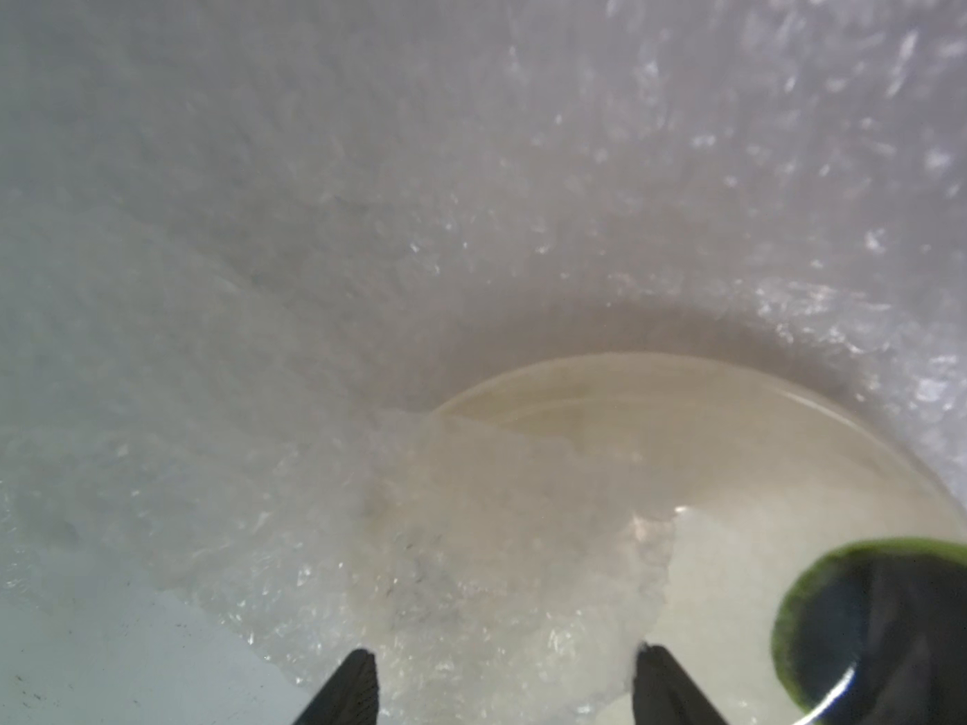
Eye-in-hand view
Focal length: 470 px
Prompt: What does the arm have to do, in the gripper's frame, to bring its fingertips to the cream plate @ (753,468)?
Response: In the end effector's own frame, reaching the cream plate @ (753,468) takes a move of 5.6 cm right, 2.7 cm up and 2.9 cm forward.

